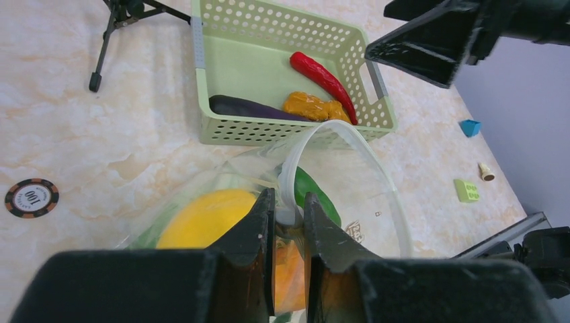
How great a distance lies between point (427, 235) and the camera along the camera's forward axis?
49.8cm

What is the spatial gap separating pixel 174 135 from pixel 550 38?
38.7 centimetres

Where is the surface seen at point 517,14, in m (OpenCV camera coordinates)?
(0.178, -0.115, 0.224)

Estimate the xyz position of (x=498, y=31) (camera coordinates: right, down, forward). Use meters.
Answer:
(0.166, -0.103, 0.228)

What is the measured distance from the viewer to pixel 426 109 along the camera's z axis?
65.5 centimetres

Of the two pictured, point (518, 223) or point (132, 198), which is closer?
point (132, 198)

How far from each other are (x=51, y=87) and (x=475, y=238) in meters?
0.705

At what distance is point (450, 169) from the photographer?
0.604 metres

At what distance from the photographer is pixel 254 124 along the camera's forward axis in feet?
1.137

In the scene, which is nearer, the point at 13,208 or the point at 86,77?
the point at 13,208

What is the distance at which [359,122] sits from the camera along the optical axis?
19.86 inches

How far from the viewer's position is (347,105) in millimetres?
511

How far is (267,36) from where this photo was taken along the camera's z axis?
0.482 m

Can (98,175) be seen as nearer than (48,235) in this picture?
No

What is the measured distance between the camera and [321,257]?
0.223 feet

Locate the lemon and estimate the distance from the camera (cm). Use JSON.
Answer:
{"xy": [201, 225], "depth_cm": 18.1}

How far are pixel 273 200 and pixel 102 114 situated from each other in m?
0.310

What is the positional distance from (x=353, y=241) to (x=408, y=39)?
0.721ft
